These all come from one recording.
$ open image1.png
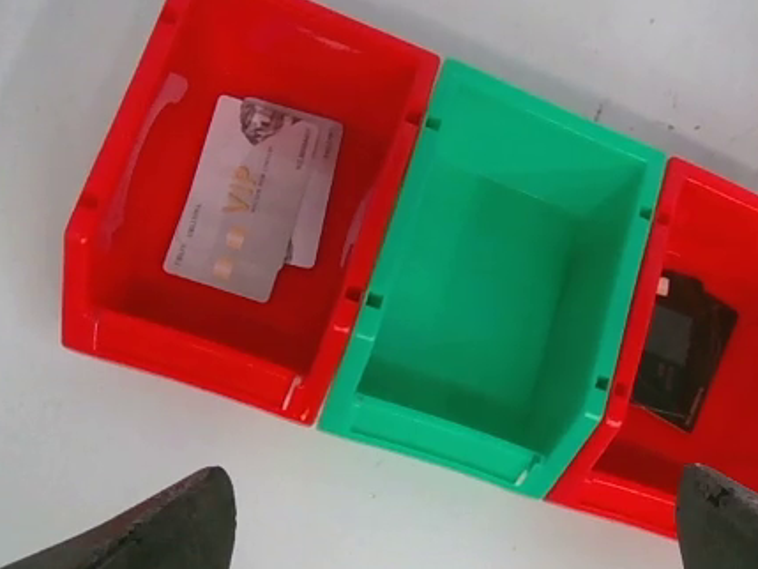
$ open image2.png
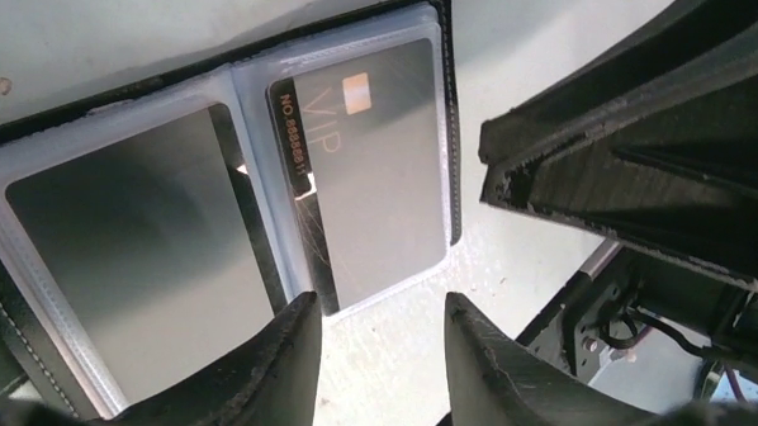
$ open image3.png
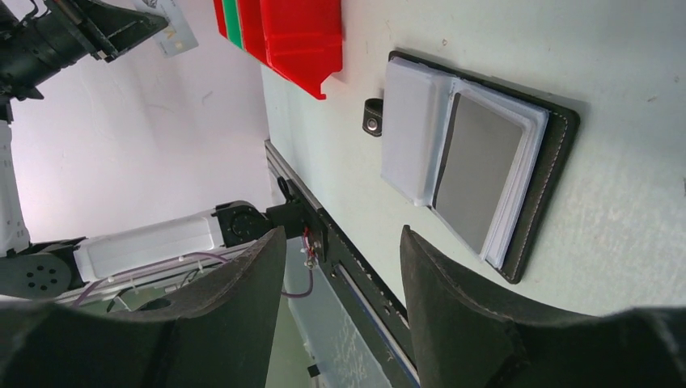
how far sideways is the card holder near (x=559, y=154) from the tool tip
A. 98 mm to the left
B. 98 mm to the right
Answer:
B
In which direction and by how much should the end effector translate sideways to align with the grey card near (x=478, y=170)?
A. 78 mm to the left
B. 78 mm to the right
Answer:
B
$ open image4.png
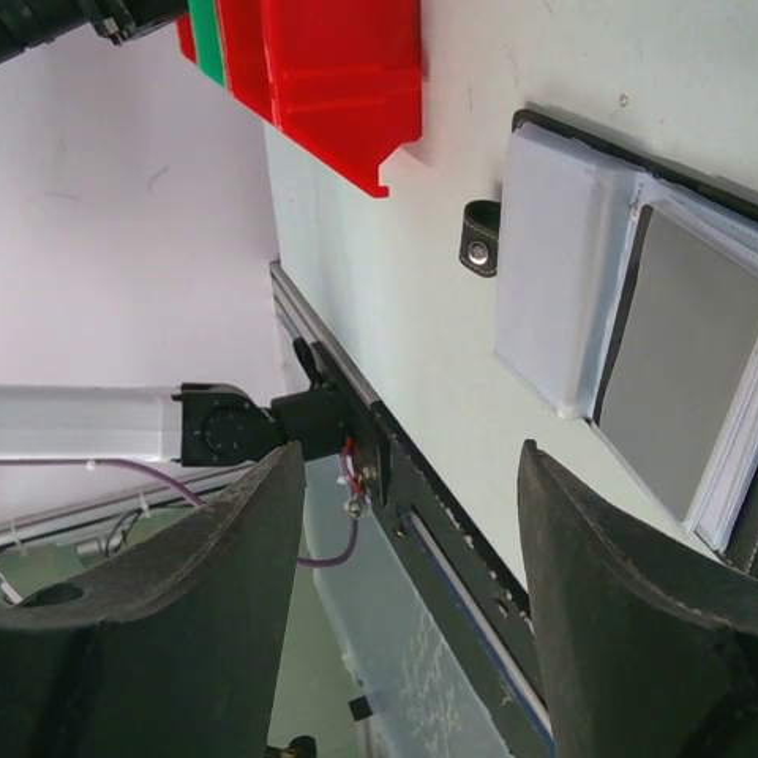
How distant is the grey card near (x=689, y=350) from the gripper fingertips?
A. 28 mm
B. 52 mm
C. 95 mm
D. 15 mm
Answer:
C
